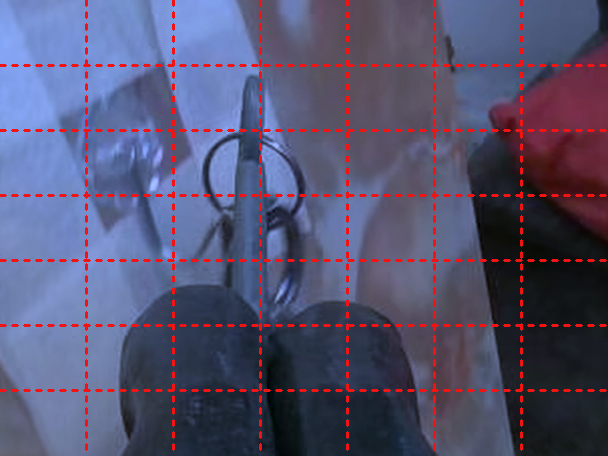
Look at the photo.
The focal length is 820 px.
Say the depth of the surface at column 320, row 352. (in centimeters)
8.5cm
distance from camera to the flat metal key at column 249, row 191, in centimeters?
15.0cm
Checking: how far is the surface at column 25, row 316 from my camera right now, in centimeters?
14.9cm
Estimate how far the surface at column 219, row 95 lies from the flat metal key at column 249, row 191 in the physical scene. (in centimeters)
5.4cm
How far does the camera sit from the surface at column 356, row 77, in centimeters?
25.0cm
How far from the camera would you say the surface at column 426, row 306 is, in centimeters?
29.1cm
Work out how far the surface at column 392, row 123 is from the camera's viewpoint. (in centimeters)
26.7cm
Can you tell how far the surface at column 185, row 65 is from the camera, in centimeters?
18.7cm
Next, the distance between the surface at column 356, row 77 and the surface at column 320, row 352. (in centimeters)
17.5cm
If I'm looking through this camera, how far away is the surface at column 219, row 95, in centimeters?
19.7cm
